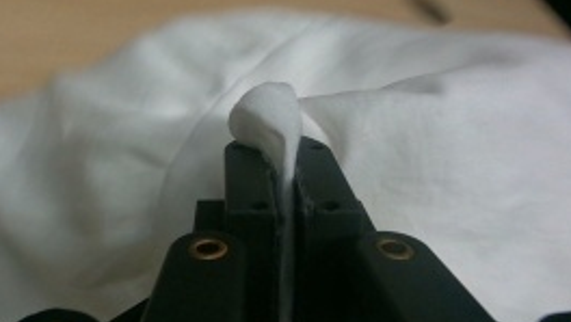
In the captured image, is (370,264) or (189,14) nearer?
(370,264)

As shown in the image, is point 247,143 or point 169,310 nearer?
point 169,310

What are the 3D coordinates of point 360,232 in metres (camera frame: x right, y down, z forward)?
(0.012, 0.012, 0.081)

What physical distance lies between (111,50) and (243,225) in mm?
179

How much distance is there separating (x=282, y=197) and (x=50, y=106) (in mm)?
138

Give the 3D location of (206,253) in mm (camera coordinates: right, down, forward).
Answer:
(-13, 15, 74)

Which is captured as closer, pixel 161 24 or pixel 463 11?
pixel 161 24

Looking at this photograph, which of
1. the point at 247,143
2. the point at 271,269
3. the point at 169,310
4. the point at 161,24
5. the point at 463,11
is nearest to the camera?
the point at 169,310

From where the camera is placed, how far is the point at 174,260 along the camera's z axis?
0.069 meters

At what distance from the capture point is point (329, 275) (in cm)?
8.1

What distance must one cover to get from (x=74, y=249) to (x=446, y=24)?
1.351 feet

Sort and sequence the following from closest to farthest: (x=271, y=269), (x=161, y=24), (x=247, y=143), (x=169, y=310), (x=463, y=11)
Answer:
(x=169, y=310), (x=271, y=269), (x=247, y=143), (x=161, y=24), (x=463, y=11)

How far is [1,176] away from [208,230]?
4.78 inches

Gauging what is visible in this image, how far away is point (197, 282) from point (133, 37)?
205 mm

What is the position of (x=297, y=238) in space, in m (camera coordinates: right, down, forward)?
(0.002, 0.014, 0.086)

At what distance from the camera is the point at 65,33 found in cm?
22.0

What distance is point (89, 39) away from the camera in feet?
0.740

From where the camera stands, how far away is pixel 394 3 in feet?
1.431

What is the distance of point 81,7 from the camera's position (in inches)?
9.33

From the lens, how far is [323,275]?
0.266ft

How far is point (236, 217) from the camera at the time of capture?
0.262ft

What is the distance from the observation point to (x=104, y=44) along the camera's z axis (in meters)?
0.229
